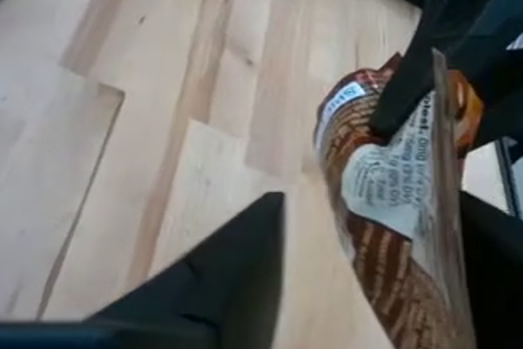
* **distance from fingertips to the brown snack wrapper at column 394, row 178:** 1.1 cm
